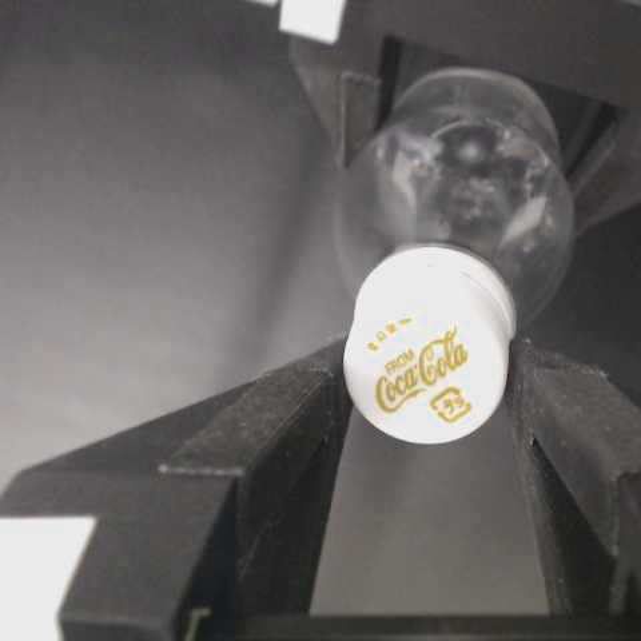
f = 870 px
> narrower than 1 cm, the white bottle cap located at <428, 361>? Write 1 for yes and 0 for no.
0
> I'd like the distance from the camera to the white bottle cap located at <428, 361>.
About 14.0 cm
